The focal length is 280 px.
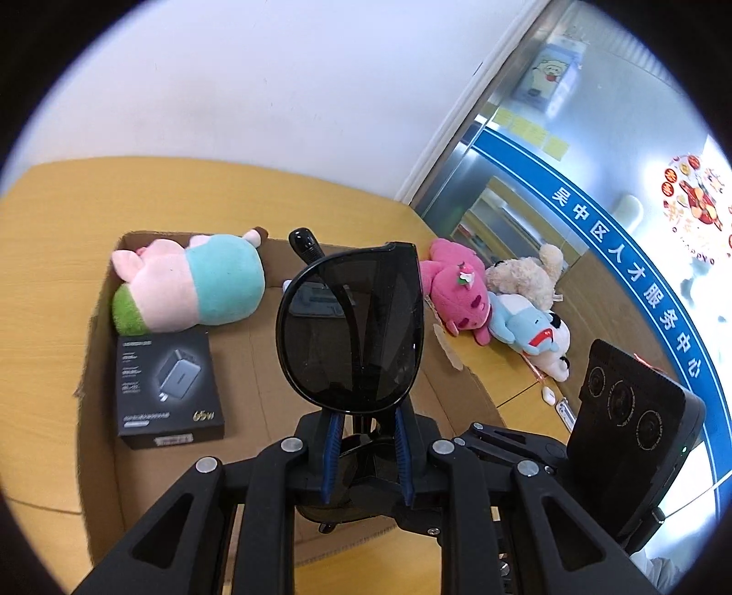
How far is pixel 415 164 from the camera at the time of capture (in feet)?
2.92

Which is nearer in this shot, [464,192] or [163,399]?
[163,399]

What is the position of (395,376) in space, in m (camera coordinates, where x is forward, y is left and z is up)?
(0.099, -0.010, -0.021)

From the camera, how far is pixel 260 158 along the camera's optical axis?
2.201 ft

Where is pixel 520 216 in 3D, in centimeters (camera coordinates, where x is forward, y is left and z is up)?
(74.2, -47.6, 31.0)

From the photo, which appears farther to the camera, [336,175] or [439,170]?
[439,170]

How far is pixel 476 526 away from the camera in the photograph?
0.152 ft

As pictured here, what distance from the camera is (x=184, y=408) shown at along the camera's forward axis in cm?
18.3

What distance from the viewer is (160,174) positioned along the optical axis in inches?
17.18

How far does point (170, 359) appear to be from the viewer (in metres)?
0.20

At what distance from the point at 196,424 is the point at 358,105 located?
0.84 meters

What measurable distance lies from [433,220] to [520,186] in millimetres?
381

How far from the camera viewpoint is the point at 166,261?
21.5 cm

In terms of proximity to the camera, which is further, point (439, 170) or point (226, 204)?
point (439, 170)

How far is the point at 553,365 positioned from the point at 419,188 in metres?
0.78

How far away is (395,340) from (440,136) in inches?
39.35

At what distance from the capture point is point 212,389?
0.679ft

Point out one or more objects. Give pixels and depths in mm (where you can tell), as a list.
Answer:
- pink plush (457, 288): 496 mm
- flat cardboard box (256, 366): 294 mm
- black handle (304, 244)
- yellow table (55, 256)
- beige plush (525, 274): 551 mm
- black charger box (169, 389): 184 mm
